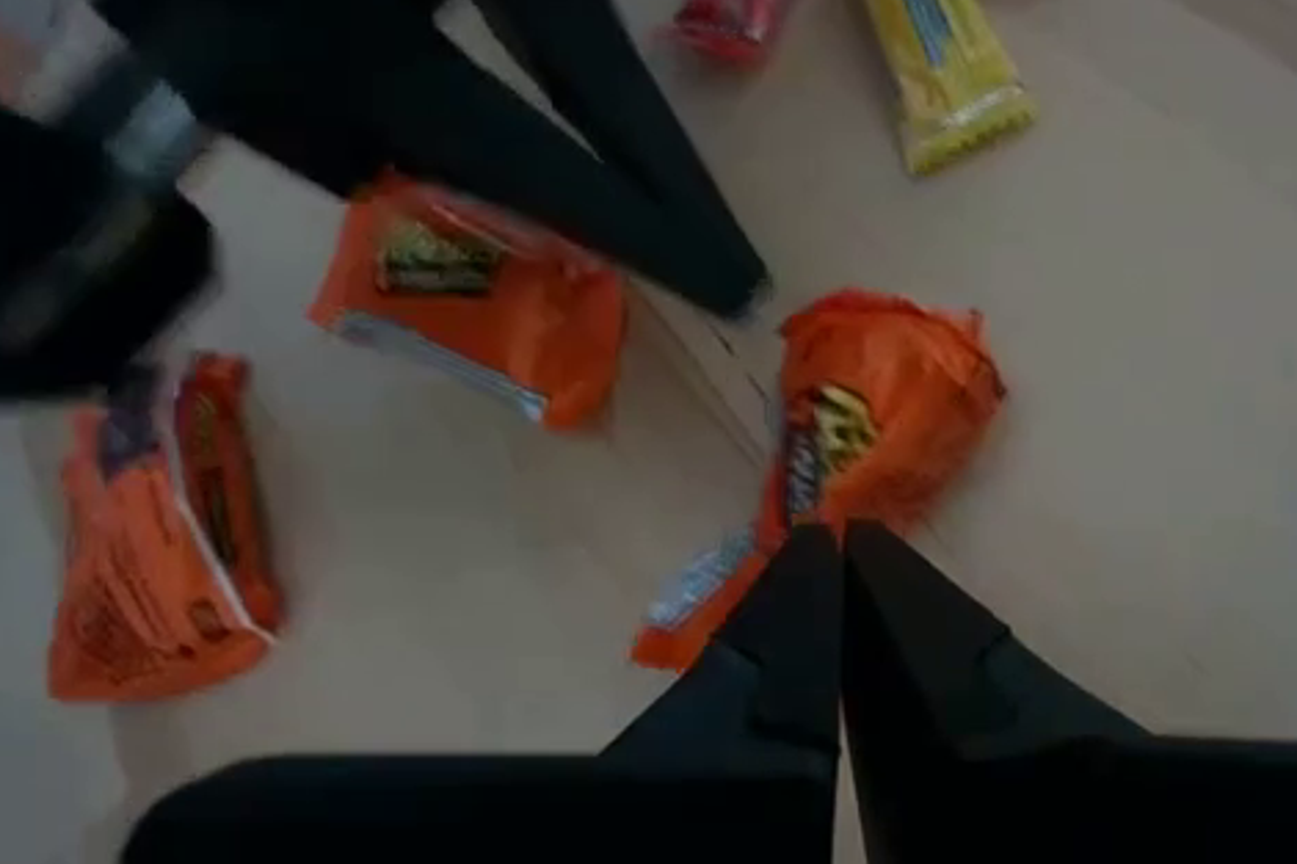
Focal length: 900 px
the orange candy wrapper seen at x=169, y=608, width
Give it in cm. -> 3.8
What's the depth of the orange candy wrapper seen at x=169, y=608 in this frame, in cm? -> 17.1
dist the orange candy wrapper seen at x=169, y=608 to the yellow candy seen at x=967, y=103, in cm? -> 17.7
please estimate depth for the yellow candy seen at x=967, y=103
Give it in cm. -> 16.0
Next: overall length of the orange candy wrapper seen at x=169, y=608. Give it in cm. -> 6.5
